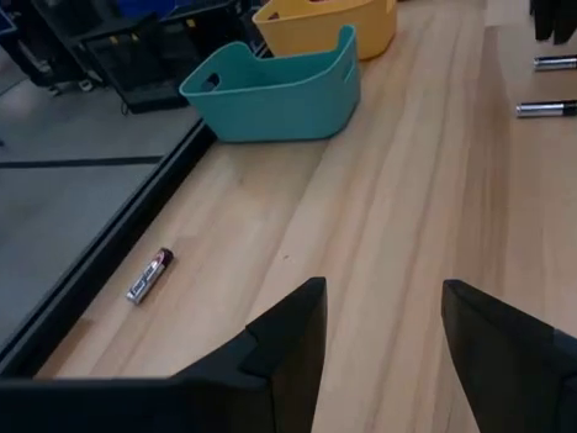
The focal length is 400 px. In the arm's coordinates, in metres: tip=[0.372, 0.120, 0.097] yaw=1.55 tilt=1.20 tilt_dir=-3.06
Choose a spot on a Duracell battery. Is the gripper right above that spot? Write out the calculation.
Duracell battery: at (564, 109)
Spot straight below the gripper: (426, 431)
Gap right in the picture ~ 0.130 m
Gap up in the picture ~ 0.201 m
Picture right, in the arm's axes = (cos(yaw), sin(yaw)) = (cos(1.55), sin(1.55)) = (0.021, 1.000)
Picture up, in the arm's axes = (-sin(yaw), cos(yaw)) = (-1.000, 0.021)
Move = gap right * picture right + gap up * picture up = 0.130 * (0.021, 1.000) + 0.201 * (-1.000, 0.021) = (-0.198, 0.134) m
Target = tip + move = (0.372, 0.120) + (-0.198, 0.134) = (0.174, 0.254) m
Distance to move = sqrt((-0.198)**2 + 0.134**2) = 0.239 m
Lined up (within 0.02 m)? 0.239 >= 0.02, so no
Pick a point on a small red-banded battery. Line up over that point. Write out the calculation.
Small red-banded battery: at (164, 257)
Spot straight below the gripper: (426, 431)
Gap right in the picture ~ -0.168 m
Gap up in the picture ~ 0.129 m
Picture right, in the arm's axes = (cos(yaw), sin(yaw)) = (cos(1.55), sin(1.55)) = (0.021, 1.000)
Picture up, in the arm's axes = (-sin(yaw), cos(yaw)) = (-1.000, 0.021)
Move = gap right * picture right + gap up * picture up = -0.168 * (0.021, 1.000) + 0.129 * (-1.000, 0.021) = (-0.133, -0.165) m
Target = tip + move = (0.372, 0.120) + (-0.133, -0.165) = (0.239, -0.045) m
Distance to move = sqrt((-0.133)**2 + (-0.165)**2) = 0.212 m
Lined up already (within 0.02 m)? 0.212 >= 0.02, so no
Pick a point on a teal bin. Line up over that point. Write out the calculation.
Teal bin: at (282, 98)
Spot straight below the gripper: (426, 431)
Gap right in the picture ~ -0.072 m
Gap up in the picture ~ 0.234 m
Picture right, in the arm's axes = (cos(yaw), sin(yaw)) = (cos(1.55), sin(1.55)) = (0.021, 1.000)
Picture up, in the arm's axes = (-sin(yaw), cos(yaw)) = (-1.000, 0.021)
Move = gap right * picture right + gap up * picture up = -0.072 * (0.021, 1.000) + 0.234 * (-1.000, 0.021) = (-0.236, -0.067) m
Target = tip + move = (0.372, 0.120) + (-0.236, -0.067) = (0.136, 0.053) m
Distance to move = sqrt((-0.236)**2 + (-0.067)**2) = 0.245 m
Lined up already (within 0.02 m)? 0.245 >= 0.02, so no
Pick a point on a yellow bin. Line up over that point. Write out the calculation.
Yellow bin: at (298, 24)
Spot straight below the gripper: (426, 431)
Gap right in the picture ~ -0.068 m
Gap up in the picture ~ 0.378 m
Picture right, in the arm's axes = (cos(yaw), sin(yaw)) = (cos(1.55), sin(1.55)) = (0.021, 1.000)
Picture up, in the arm's axes = (-sin(yaw), cos(yaw)) = (-1.000, 0.021)
Move = gap right * picture right + gap up * picture up = -0.068 * (0.021, 1.000) + 0.378 * (-1.000, 0.021) = (-0.379, -0.060) m
Target = tip + move = (0.372, 0.120) + (-0.379, -0.060) = (-0.007, 0.060) m
Distance to move = sqrt((-0.379)**2 + (-0.060)**2) = 0.384 m
Lined up already (within 0.02 m)? 0.384 >= 0.02, so no
